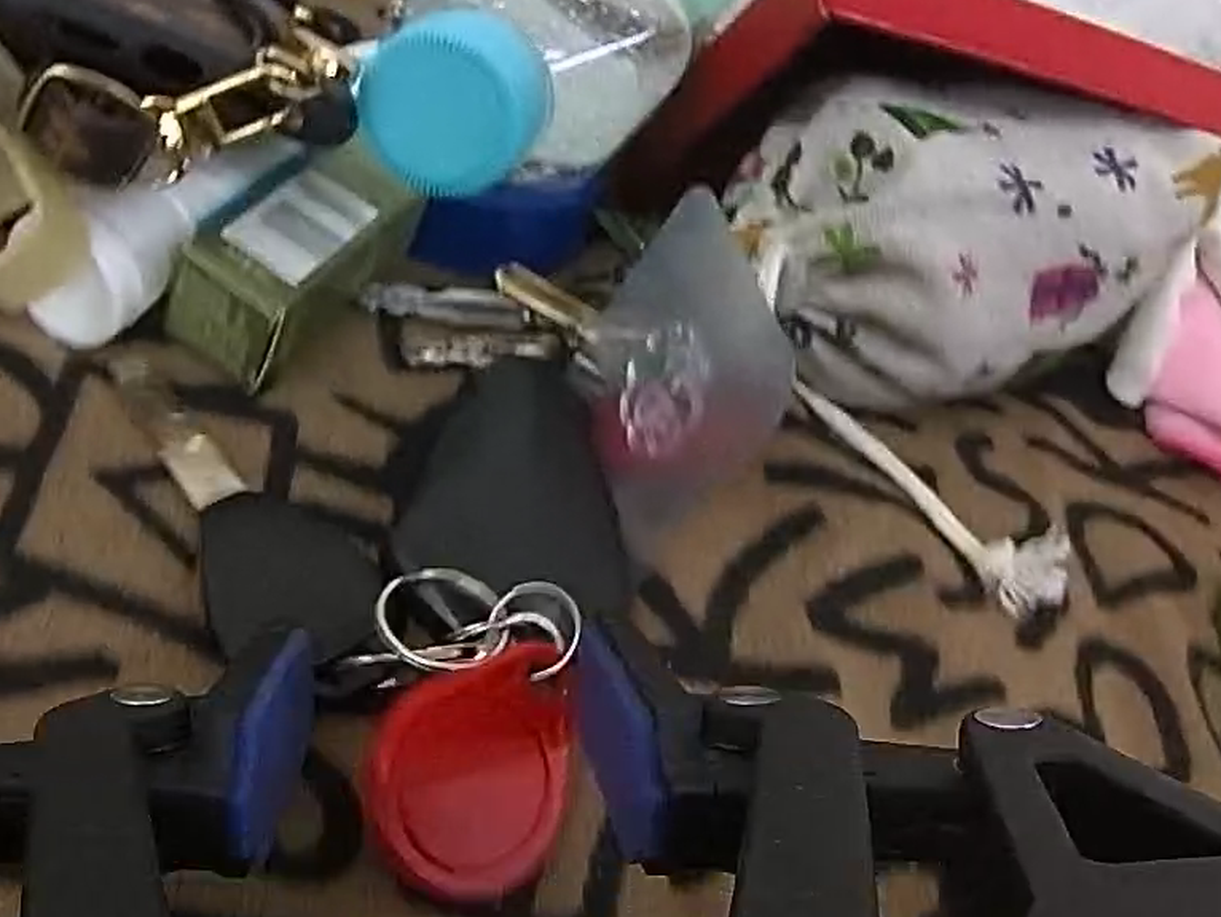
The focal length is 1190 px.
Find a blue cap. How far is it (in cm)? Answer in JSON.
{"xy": [451, 86], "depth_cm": 19.4}
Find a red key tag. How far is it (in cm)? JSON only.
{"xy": [469, 764], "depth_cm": 14.9}
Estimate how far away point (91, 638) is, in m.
0.163
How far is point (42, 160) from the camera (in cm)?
17.8
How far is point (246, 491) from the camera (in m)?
0.189
